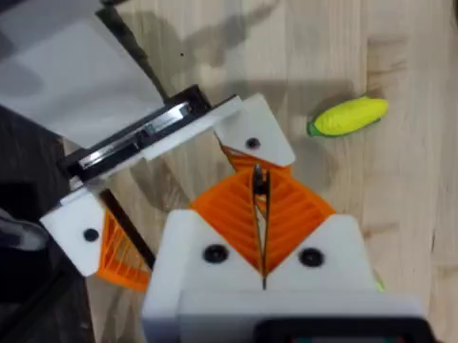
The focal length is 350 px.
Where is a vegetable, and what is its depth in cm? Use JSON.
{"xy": [348, 116], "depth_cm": 38.0}
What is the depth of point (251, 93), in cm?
40.3
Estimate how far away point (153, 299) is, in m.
0.12
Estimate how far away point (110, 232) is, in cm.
25.0
